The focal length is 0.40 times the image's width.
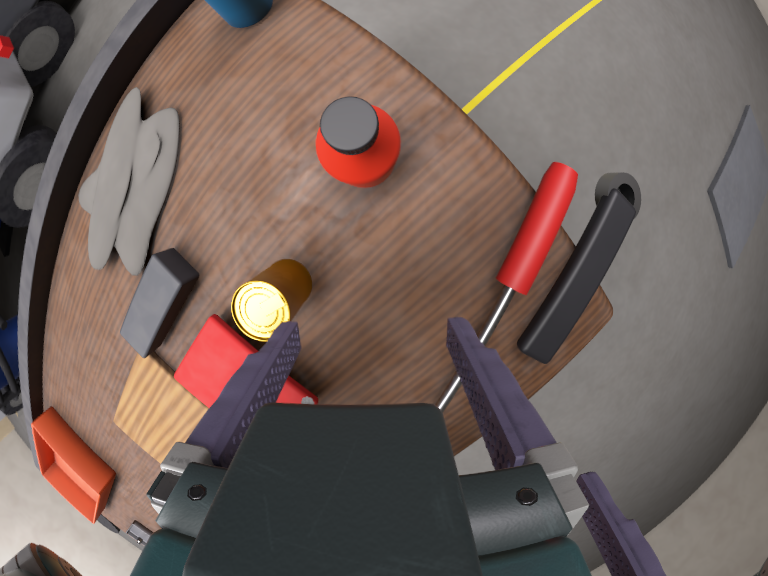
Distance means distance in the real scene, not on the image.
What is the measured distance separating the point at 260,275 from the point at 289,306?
0.157ft

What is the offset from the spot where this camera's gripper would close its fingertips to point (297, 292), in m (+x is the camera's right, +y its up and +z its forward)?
(-0.083, 0.020, 0.144)

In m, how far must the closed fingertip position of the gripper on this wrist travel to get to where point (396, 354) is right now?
0.24

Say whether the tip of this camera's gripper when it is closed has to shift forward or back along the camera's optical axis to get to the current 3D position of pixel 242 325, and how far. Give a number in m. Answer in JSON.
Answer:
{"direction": "forward", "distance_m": 0.119}

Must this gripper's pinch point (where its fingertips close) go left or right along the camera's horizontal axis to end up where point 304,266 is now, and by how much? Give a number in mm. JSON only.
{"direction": "left", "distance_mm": 90}

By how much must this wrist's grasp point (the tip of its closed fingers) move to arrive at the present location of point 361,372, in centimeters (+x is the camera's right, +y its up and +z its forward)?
(-2.4, -9.0, 24.4)

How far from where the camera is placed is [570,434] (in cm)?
159.2

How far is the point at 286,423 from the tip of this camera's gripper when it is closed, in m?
0.12

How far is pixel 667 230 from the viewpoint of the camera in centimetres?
120.8

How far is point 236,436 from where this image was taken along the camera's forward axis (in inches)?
3.17

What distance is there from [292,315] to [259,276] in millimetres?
51

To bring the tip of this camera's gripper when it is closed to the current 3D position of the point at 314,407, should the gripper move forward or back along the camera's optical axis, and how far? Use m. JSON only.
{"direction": "back", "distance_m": 0.120}

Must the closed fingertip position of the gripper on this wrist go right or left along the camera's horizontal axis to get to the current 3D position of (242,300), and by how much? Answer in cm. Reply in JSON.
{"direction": "left", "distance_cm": 13.0}

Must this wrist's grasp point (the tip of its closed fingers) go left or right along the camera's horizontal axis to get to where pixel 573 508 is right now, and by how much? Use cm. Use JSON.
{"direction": "right", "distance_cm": 5.0}

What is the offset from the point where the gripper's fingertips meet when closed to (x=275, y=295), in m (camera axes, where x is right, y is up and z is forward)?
(-0.094, 0.018, 0.107)

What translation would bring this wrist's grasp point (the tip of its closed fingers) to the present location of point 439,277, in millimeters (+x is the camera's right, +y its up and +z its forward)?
(73, 38, 205)

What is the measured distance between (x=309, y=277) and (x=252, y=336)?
0.355 feet

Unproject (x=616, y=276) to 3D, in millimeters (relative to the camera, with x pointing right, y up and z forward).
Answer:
(1196, 59, 1286)

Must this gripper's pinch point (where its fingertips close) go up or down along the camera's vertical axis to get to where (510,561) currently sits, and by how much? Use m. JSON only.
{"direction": "down", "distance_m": 0.020}

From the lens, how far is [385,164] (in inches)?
8.65
